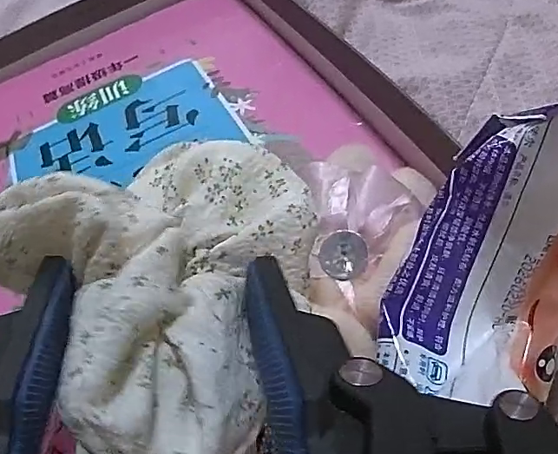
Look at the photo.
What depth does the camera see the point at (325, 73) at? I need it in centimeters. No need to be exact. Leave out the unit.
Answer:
25
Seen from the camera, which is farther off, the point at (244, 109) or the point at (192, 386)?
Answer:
point at (244, 109)
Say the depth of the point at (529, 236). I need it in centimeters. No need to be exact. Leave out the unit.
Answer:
12
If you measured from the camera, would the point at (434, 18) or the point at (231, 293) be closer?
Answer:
point at (231, 293)
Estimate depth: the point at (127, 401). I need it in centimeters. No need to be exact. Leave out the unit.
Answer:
10
